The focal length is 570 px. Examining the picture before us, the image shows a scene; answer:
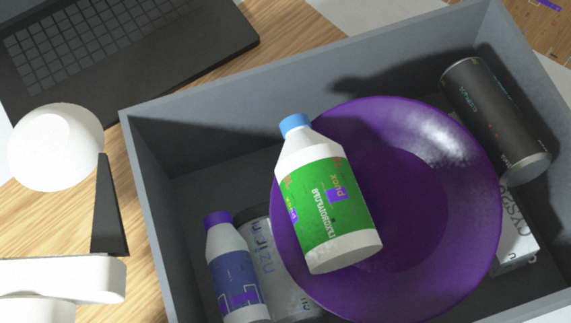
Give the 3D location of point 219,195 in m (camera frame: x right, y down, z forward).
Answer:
(-0.081, 0.041, 0.694)

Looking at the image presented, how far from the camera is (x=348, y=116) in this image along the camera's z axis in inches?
22.30

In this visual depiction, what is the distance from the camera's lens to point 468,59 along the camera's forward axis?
58.7 cm

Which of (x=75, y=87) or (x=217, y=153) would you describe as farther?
(x=75, y=87)

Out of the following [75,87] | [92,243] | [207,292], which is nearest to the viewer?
[92,243]

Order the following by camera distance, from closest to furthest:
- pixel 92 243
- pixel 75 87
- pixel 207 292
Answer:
pixel 92 243
pixel 207 292
pixel 75 87

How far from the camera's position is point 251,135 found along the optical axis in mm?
675

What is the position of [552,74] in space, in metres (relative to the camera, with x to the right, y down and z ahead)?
(0.344, -0.112, 0.736)

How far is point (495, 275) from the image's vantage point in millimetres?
625

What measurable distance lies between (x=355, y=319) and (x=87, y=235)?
34.1 centimetres

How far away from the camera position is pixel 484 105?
21.99 inches

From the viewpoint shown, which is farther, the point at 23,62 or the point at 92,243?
the point at 23,62

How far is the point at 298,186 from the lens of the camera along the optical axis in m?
0.51

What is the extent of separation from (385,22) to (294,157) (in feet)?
1.16

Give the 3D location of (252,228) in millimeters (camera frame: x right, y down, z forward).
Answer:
(-35, 70, 596)

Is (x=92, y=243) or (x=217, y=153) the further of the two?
(x=217, y=153)

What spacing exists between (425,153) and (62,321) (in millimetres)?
358

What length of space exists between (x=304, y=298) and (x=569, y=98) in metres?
0.43

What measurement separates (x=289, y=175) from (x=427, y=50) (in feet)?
0.77

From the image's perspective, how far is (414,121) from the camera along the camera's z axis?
55.2 cm

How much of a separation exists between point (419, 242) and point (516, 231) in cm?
9.7

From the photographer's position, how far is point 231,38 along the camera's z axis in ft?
2.55

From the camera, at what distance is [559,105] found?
0.53 metres
